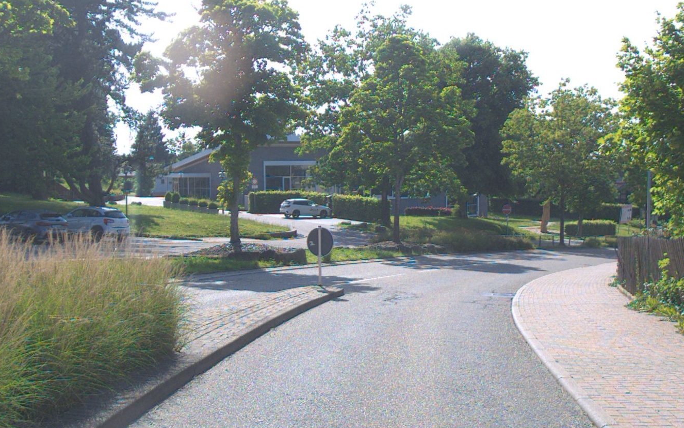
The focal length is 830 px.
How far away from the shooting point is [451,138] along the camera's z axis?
3950 centimetres

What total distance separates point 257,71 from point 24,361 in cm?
2304

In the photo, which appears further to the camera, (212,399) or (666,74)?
(666,74)

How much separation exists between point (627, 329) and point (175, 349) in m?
6.77

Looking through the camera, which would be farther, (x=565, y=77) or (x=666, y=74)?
(x=565, y=77)

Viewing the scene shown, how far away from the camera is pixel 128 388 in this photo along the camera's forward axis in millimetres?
6726

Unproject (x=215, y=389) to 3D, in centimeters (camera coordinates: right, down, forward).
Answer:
(-113, 149, 744)

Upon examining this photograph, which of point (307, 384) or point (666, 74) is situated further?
point (666, 74)

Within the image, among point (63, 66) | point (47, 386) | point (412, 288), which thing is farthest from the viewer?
point (63, 66)

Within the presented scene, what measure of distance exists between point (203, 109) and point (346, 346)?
18333 millimetres

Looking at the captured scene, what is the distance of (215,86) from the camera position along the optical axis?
2768 centimetres

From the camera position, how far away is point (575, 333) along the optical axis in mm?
11604

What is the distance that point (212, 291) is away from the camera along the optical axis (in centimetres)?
1762

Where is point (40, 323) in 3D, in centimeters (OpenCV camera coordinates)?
(-207, 71, 568)

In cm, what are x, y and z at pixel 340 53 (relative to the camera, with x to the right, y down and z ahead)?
(-14, -1106, 6041)

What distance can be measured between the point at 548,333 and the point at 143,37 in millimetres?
50315

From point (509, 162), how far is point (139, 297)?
5530 centimetres

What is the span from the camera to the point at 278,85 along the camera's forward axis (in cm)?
3070

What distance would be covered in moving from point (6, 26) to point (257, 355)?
932cm

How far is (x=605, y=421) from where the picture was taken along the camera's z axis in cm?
650

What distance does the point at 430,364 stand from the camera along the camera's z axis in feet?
29.8

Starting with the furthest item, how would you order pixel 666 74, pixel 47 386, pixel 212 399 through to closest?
1. pixel 666 74
2. pixel 212 399
3. pixel 47 386

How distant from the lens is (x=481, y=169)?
2802 inches
